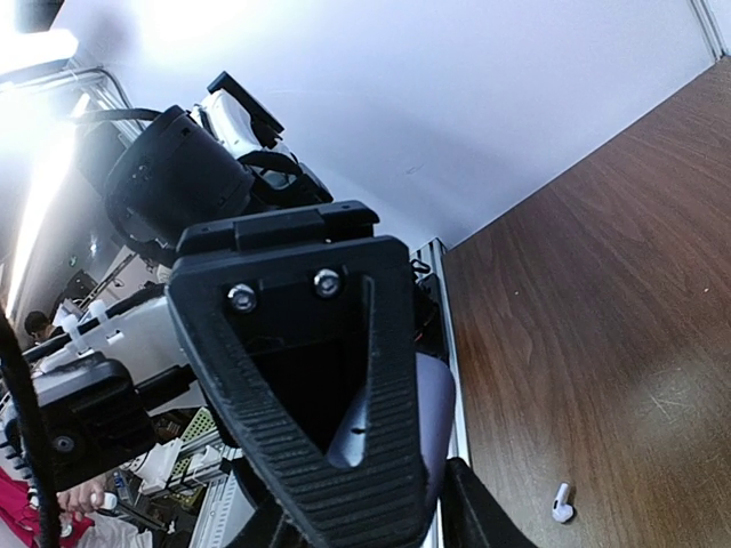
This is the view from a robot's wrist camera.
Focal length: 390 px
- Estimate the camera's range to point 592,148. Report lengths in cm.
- 60.1 cm
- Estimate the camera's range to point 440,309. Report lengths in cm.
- 57.4 cm
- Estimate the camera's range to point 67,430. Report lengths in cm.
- 8.9 cm
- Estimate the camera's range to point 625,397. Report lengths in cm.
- 27.9 cm
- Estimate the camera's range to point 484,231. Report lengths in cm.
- 64.8 cm
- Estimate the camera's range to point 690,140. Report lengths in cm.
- 39.6 cm
